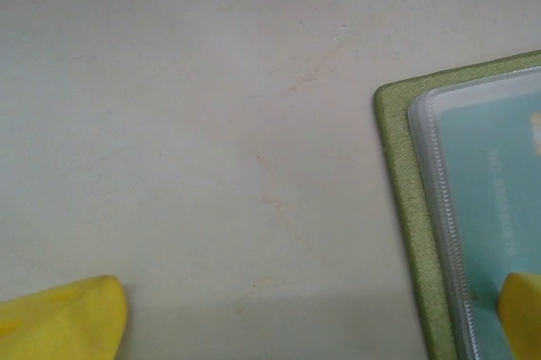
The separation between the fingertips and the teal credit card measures 65 millimeters.
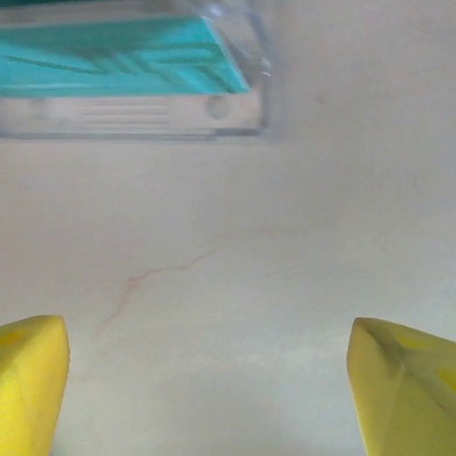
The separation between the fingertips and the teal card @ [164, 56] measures 65 millimeters.
